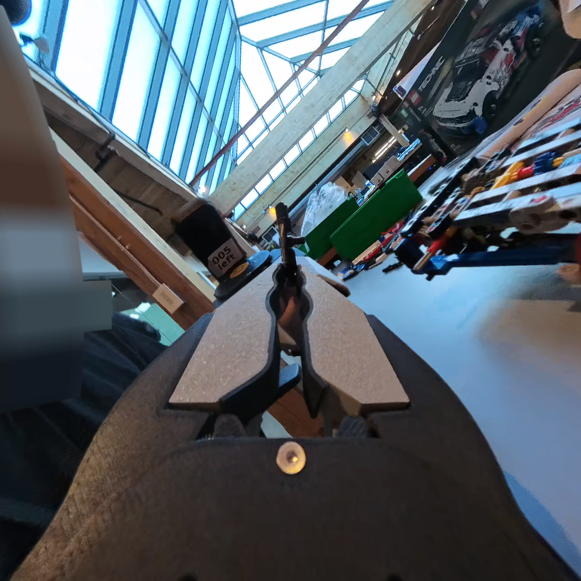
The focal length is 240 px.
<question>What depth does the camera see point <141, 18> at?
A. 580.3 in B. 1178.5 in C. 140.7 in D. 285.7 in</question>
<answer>C. 140.7 in</answer>
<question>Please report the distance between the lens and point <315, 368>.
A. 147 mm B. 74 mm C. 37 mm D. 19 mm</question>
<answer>B. 74 mm</answer>
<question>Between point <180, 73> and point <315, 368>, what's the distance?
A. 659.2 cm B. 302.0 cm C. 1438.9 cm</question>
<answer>A. 659.2 cm</answer>
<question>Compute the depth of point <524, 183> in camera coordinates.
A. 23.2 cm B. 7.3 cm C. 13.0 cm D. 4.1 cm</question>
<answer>C. 13.0 cm</answer>
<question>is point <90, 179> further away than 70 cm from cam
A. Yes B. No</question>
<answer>A. Yes</answer>
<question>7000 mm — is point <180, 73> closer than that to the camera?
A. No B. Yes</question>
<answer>B. Yes</answer>
